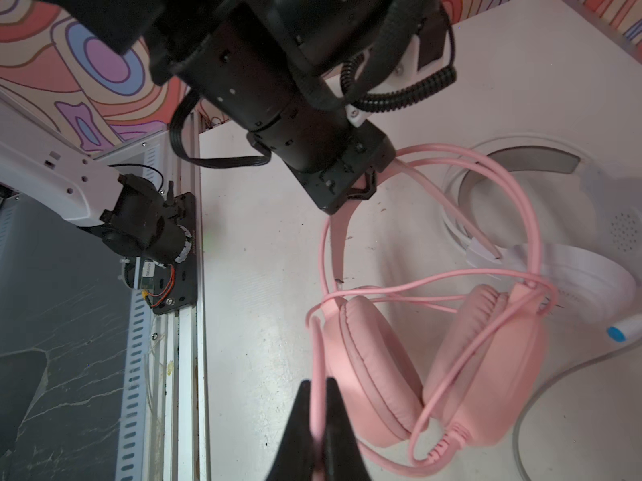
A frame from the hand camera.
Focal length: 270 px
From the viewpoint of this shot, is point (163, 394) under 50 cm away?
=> Yes.
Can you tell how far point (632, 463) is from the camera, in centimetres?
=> 24.3 cm.
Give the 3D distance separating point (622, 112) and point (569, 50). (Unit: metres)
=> 0.132 m.
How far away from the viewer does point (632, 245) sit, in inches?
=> 10.2 in.
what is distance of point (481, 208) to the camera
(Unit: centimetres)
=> 36.3 cm.
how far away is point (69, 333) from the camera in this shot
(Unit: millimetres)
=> 440 mm.
